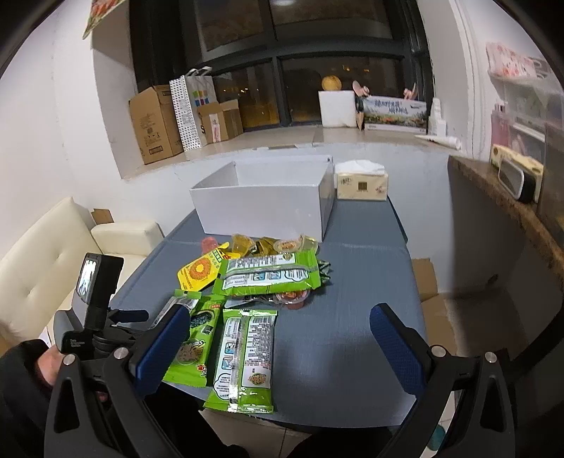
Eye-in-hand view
Distance of the spot at column 329, row 178 from the lens (meters)? Return JSON. Answer: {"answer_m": 0.443}
What's the distance from my viewpoint to the blue-grey table near column 359, row 327 (meters)? Return JSON. Answer: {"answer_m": 0.258}
What's the range from the camera to the white box near column 261, row 208 (meters)? Return JSON. Answer: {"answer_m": 0.408}
Find the difference in distance from the camera, the spot at column 352, row 137 versus the spot at column 113, row 283. Report lengths in meters. Return JSON. Answer: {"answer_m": 0.473}
how far apart the spot at column 325, row 345 and the spot at column 329, row 178
Report lengths in meters. Return JSON. Answer: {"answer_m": 0.337}
Estimate, in the real 3D scene, the distance from the blue-grey table near column 359, row 327 to the white box near column 261, row 208. Report lengths in meters. Return JSON. Answer: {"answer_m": 0.272}
At what distance from the camera does the spot at column 298, row 88 appear (meters)? Return JSON. Answer: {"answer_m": 0.942}
What's the z-distance of the spot at column 325, row 345 from the camera (meters)? Return JSON. Answer: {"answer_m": 0.248}
